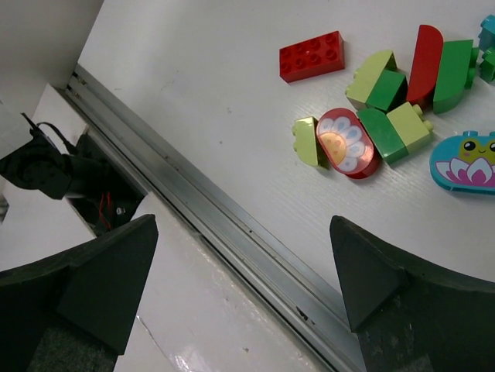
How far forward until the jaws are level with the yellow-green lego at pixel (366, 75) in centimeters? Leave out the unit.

15.6

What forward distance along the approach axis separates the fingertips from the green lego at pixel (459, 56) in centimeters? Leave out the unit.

13.6

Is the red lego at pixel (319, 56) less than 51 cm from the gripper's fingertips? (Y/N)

Y.

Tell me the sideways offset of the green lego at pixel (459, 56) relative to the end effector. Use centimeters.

15.8 right

